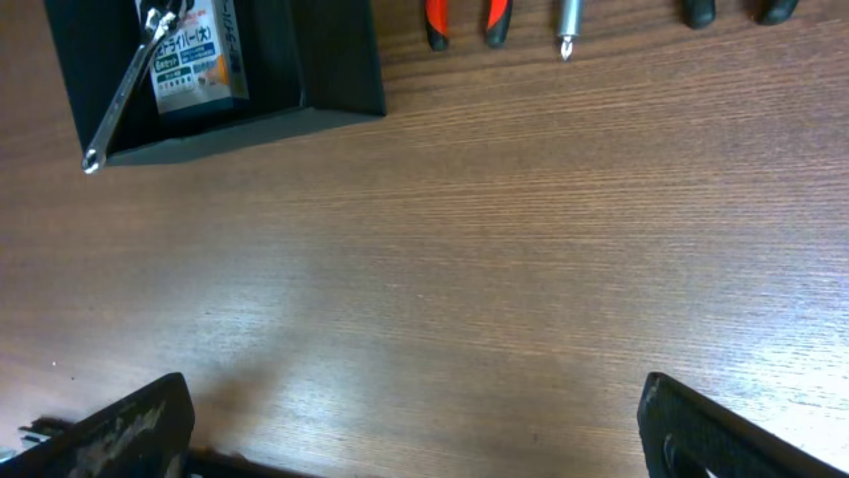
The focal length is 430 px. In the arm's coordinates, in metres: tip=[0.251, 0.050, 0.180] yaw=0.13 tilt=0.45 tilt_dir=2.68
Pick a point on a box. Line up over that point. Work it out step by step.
Box: at (311, 61)
Spot straight below the gripper: (534, 242)
Gap right in the picture ≈ -0.107 m
Gap up in the picture ≈ 0.099 m
Picture right, in the arm's axes = (cos(yaw), sin(yaw)) = (cos(0.13), sin(0.13)) = (0.992, 0.130)
Picture up, in the arm's axes = (-sin(yaw), cos(yaw)) = (-0.130, 0.992)
Move = gap right * picture right + gap up * picture up = -0.107 * (0.992, 0.130) + 0.099 * (-0.130, 0.992) = (-0.119, 0.084) m
Goal = tip + move = (0.251, 0.050) + (-0.119, 0.084) = (0.132, 0.134) m
Distance to move = sqrt((-0.119)^2 + 0.084^2) = 0.146 m
Lined up already (within 0.02 m)? 0.146 >= 0.02, so no
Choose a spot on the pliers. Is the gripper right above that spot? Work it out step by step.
Pliers: at (496, 41)
Spot straight below the gripper: (534, 242)
Gap right in the picture ≈ -0.026 m
Gap up in the picture ≈ 0.117 m
Picture right, in the arm's axes = (cos(yaw), sin(yaw)) = (cos(0.13), sin(0.13)) = (0.992, 0.130)
Picture up, in the arm's axes = (-sin(yaw), cos(yaw)) = (-0.130, 0.992)
Move = gap right * picture right + gap up * picture up = -0.026 * (0.992, 0.130) + 0.117 * (-0.130, 0.992) = (-0.041, 0.113) m
Goal = tip + move = (0.251, 0.050) + (-0.041, 0.113) = (0.210, 0.163) m
Distance to move = sqrt((-0.041)^2 + 0.113^2) = 0.120 m
Lined up (within 0.02 m)? 0.120 >= 0.02, so no
